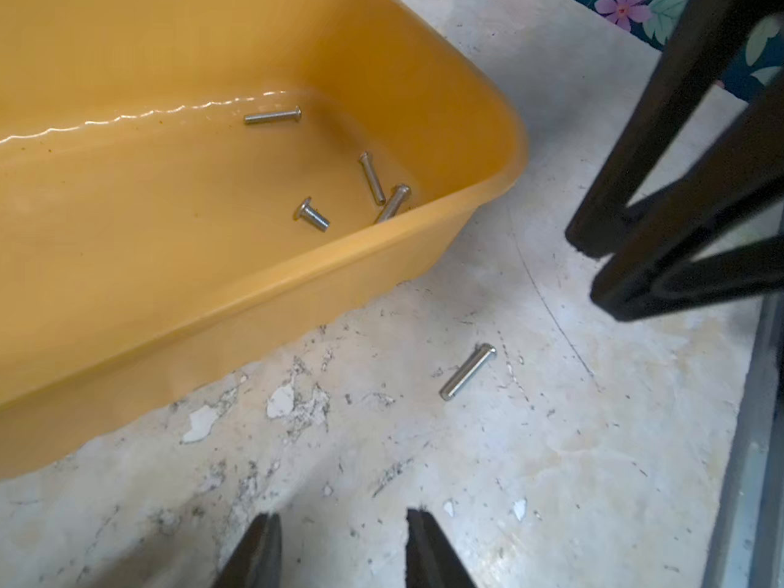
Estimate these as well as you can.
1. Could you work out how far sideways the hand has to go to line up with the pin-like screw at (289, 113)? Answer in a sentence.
The off-center distance of the pin-like screw at (289, 113) from the gripper centerline is 3 cm left.
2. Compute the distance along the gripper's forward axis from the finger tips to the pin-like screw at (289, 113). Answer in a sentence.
Depth-wise, along the approach, the pin-like screw at (289, 113) lies in front of the fingers by 19 cm.
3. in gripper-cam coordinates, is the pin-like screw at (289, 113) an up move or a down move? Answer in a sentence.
Aiming the end effector at the pin-like screw at (289, 113) requires, in the camera image, a move up.
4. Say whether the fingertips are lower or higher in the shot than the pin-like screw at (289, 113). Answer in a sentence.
The fingertips are lower in the shot.
